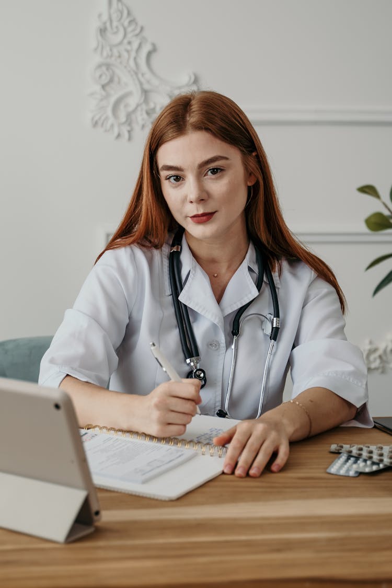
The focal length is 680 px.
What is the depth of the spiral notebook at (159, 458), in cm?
114.9
